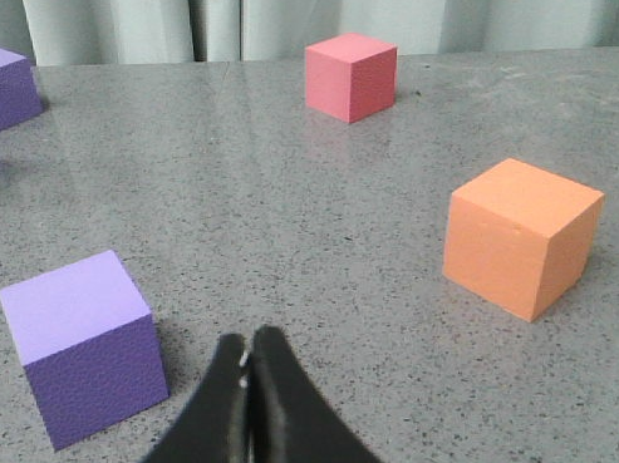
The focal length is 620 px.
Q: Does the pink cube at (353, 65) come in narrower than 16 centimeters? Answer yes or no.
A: Yes.
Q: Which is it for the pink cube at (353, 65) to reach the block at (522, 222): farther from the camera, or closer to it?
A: closer
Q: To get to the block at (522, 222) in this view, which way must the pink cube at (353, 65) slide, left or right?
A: right
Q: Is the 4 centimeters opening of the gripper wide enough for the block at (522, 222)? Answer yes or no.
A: No.
